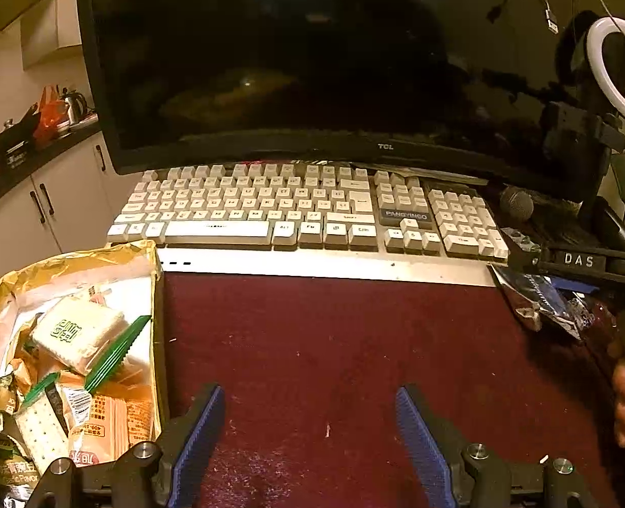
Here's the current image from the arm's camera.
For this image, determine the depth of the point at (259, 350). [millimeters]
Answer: Maybe 209 millimeters.
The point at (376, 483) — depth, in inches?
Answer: Roughly 5.3 inches from the viewpoint.
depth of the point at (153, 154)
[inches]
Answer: Close to 14.3 inches.
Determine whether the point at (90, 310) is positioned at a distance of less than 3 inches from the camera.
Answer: no
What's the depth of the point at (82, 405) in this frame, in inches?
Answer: 4.8 inches.
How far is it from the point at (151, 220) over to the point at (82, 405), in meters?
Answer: Straight line: 0.217 meters.
